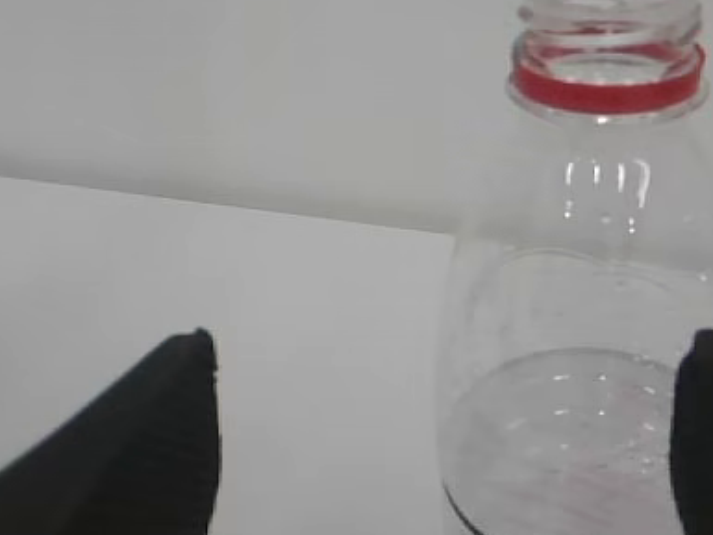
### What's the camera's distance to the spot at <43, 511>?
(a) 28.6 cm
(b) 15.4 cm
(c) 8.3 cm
c

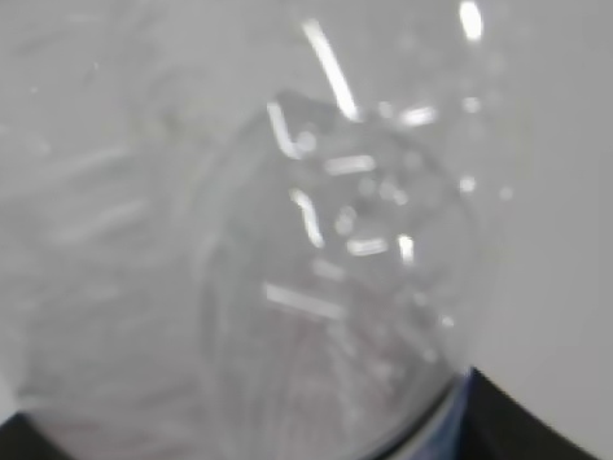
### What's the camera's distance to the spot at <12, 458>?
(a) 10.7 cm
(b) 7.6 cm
b

